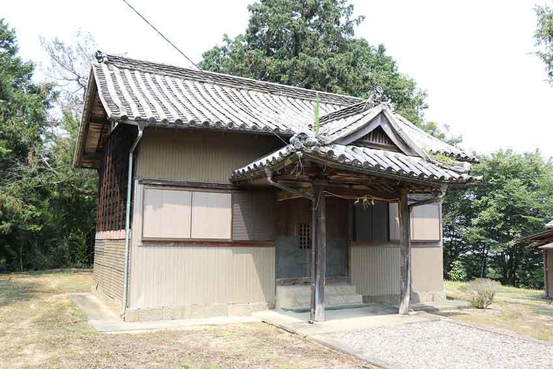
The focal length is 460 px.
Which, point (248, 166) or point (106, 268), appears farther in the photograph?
point (106, 268)

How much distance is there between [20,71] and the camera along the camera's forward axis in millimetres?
27547

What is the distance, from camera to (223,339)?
24.6ft

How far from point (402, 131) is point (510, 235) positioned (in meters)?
20.0

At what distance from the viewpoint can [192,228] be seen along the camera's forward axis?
9570mm

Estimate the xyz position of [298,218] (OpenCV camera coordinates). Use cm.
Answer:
(52, 80, 1091)

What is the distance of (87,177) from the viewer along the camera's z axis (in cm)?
2273

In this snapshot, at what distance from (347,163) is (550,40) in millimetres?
7360

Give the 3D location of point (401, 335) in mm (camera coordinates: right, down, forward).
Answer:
(2082, 2510, 7664)

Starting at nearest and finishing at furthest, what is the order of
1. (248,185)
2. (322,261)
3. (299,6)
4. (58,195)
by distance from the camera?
(322,261) < (248,185) < (58,195) < (299,6)

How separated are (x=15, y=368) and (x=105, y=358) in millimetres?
1054

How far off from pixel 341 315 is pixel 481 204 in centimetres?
2030

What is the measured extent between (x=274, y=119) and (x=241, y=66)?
1850 cm

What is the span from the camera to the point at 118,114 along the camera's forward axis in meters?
8.33

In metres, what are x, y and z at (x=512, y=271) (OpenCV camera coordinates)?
(13.95, 5.16, 27.27)

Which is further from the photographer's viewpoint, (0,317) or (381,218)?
(381,218)

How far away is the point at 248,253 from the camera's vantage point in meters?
10.1

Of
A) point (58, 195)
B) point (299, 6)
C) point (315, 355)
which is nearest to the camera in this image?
point (315, 355)

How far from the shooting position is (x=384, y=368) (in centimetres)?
575

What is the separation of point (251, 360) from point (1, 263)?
21627 millimetres

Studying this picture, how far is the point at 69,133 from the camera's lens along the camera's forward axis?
22.5 meters

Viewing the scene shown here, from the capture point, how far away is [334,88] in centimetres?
2712
